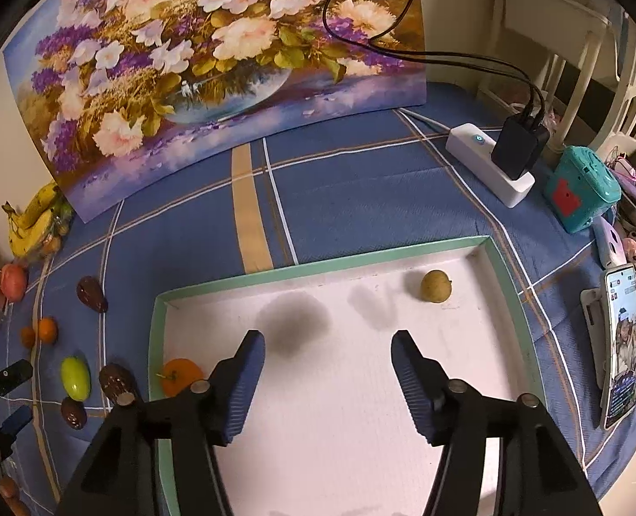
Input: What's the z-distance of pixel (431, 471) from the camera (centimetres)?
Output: 13.2 centimetres
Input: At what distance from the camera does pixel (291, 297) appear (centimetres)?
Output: 21.2 centimetres
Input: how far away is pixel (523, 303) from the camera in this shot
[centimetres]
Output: 18.3 centimetres
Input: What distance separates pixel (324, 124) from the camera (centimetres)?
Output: 32.6 centimetres
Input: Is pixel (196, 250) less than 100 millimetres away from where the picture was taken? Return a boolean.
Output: false
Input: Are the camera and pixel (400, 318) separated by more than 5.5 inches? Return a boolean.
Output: true
